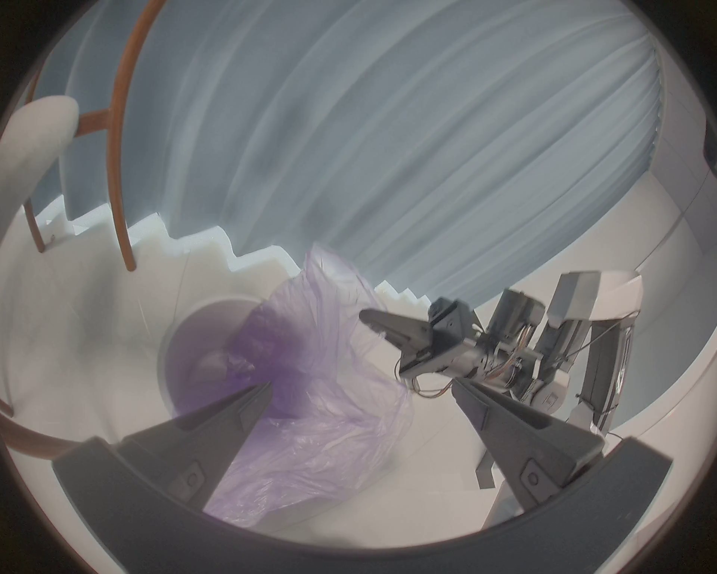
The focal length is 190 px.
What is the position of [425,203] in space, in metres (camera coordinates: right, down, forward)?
(0.212, -0.267, 0.575)

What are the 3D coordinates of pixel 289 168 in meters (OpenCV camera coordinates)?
(-0.150, -0.255, 0.364)

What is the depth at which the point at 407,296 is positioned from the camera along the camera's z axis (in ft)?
3.922

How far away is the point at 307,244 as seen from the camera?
2.079ft

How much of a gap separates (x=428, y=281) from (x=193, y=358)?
108.9cm

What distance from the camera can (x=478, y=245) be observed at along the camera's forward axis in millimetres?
891

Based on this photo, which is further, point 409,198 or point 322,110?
point 409,198

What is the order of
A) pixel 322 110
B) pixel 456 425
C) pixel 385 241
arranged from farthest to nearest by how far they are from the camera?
pixel 456 425 → pixel 385 241 → pixel 322 110

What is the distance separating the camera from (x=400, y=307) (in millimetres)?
1065

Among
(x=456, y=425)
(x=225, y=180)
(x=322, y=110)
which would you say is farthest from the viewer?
(x=456, y=425)

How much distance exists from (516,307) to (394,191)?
1.739 feet

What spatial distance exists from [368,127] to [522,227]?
0.959 metres

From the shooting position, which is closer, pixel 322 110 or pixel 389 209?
pixel 322 110

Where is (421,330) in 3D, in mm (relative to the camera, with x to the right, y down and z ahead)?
(62, 44, 186)

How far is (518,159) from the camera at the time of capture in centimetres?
47.4

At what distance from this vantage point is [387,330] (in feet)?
0.611

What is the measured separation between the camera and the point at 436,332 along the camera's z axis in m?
0.189

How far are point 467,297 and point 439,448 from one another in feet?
3.729

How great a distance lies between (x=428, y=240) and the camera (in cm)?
74.3

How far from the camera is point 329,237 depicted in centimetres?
60.5

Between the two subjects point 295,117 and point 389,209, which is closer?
point 295,117

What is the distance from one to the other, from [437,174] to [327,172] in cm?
33.3

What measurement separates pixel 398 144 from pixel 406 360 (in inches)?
18.88
